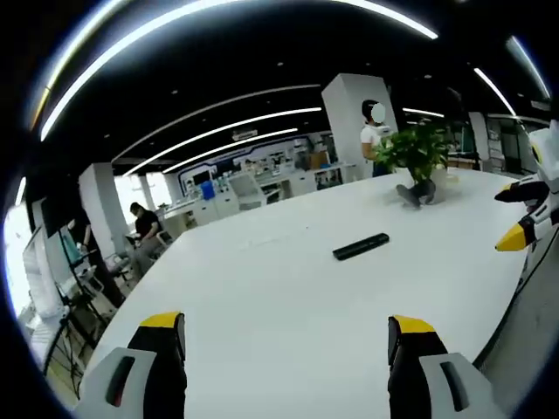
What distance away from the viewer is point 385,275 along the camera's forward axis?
12.06 inches

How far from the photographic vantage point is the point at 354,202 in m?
0.78

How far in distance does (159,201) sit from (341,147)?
5077mm

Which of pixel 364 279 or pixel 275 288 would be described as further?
pixel 275 288

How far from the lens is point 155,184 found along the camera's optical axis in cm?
444.3

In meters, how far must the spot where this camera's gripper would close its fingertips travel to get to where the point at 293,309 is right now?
0.20

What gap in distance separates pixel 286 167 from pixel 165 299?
11.058ft

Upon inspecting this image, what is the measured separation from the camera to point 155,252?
1.87m

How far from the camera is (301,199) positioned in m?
1.08

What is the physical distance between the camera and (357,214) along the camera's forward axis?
639 mm

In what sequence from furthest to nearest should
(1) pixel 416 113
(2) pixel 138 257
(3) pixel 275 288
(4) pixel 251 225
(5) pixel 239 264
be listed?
1. (1) pixel 416 113
2. (2) pixel 138 257
3. (4) pixel 251 225
4. (5) pixel 239 264
5. (3) pixel 275 288

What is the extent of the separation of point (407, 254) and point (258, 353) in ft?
1.14

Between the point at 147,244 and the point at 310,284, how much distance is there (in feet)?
7.71

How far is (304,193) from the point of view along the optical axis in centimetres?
286.3

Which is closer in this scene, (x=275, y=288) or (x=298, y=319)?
(x=298, y=319)

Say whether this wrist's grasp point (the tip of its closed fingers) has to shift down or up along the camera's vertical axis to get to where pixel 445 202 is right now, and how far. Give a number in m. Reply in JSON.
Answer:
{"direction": "up", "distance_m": 0.131}

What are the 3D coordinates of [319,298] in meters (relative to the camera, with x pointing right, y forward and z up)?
(0.053, 0.307, -0.131)

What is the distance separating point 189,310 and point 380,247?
465 mm

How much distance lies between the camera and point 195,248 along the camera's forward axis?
73.7cm

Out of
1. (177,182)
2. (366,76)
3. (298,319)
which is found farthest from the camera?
(177,182)

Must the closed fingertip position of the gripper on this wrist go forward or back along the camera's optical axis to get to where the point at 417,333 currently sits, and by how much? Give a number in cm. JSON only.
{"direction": "back", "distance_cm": 5.9}

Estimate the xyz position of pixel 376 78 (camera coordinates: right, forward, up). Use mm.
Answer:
(1661, 2411, 2782)

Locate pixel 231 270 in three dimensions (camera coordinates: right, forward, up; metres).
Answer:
(-0.161, 0.483, -0.127)

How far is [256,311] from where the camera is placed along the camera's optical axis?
30.9 centimetres

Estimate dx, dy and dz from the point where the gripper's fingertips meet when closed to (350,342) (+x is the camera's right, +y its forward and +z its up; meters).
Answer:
(0.085, 0.078, -0.109)

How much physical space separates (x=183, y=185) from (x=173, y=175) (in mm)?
554

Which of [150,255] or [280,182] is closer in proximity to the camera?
[150,255]
